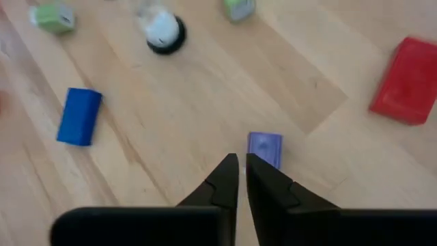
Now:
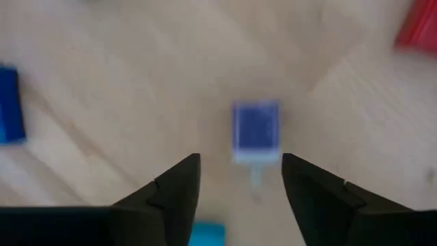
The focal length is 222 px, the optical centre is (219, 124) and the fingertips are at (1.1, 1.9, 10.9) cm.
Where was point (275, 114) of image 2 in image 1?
[279, 141]
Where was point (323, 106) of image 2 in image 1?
[317, 146]
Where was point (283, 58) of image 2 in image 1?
[288, 108]
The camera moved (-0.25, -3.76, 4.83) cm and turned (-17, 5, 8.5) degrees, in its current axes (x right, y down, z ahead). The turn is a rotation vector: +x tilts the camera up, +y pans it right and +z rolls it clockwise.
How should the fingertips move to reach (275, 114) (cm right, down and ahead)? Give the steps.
Same point in image 1: (279, 141)
Lens distortion: small
Without the rotation = (279, 141) rotated by (17, -5, -8.5) degrees = (257, 67)
Disparity in y = 67 - 114 = -47 px
Pixels from centre = 67 - 124 = -57 px
Depth = (focal length × move down - pixels from centre × move ahead) / disparity = (222 × (-3.76) - (-57) × 4.83) / (-47) = (-834.72 - (-275.31)) / (-47) = -559.41 / (-47) = 11.9 cm
Right of the camera = (x - centre x) × depth / focal length = (275 - 219) × 11.9 / 222 = 3.0 cm
Down from the camera = (y - centre y) × depth / focal length = (114 - 124) × 11.9 / 222 = -0.5 cm
From the fingertips = (right, down, depth) - fingertips = (3.0, -0.5, 11.9) - (1.1, 1.9, 10.9) = (1.9, -2.4, 1.0) cm
Between the fingers? no
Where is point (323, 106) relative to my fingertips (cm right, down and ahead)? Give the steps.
Same point in image 1: (317, 146)
Lens distortion: small
Without the rotation = (317, 146) rotated by (17, -5, -8.5) degrees = (294, 67)
Disparity in y = 67 - 106 = -39 px
Pixels from centre = 67 - 124 = -57 px
Depth = (focal length × move down - pixels from centre × move ahead) / disparity = (222 × (-3.76) - (-57) × 4.83) / (-39) = (-834.72 - (-275.31)) / (-39) = -559.41 / (-39) = 14.3 cm
Right of the camera = (x - centre x) × depth / focal length = (323 - 219) × 14.3 / 222 = 6.7 cm
Down from the camera = (y - centre y) × depth / focal length = (106 - 124) × 14.3 / 222 = -1.2 cm
From the fingertips = (right, down, depth) - fingertips = (6.7, -1.2, 14.3) - (1.1, 1.9, 10.9) = (5.6, -3.1, 3.4) cm
Between the fingers? no
